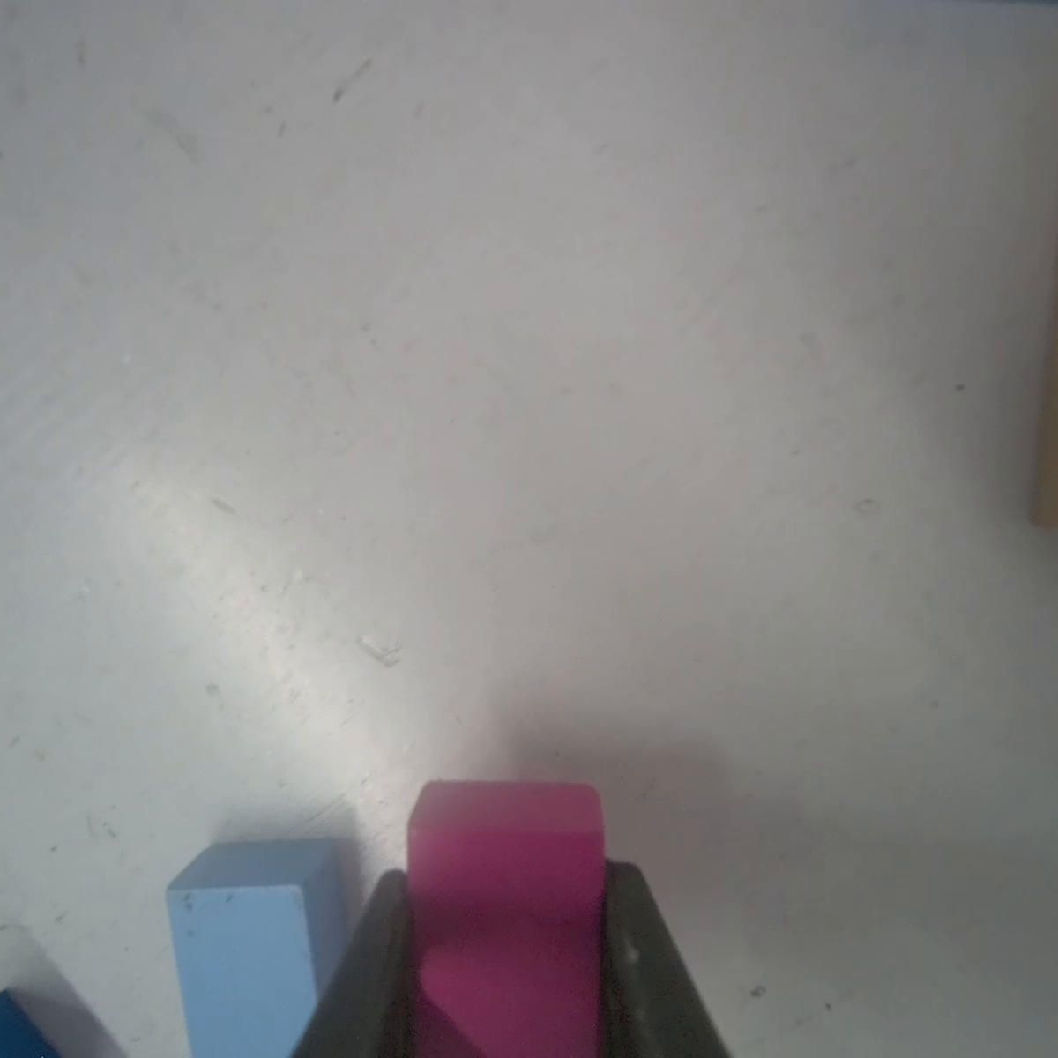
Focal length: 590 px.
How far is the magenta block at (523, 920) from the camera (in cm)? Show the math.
Physical size ≈ 2.5 cm
Endpoints: (413, 920), (600, 920)
Size in the image = 600 - 413 = 187 px
Distance = focal length * physical size / size in the image = 590 * 2.5 / 187 = 7.9 cm
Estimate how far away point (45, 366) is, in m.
0.112
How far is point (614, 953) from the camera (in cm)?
7.5
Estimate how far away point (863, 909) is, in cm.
10.6
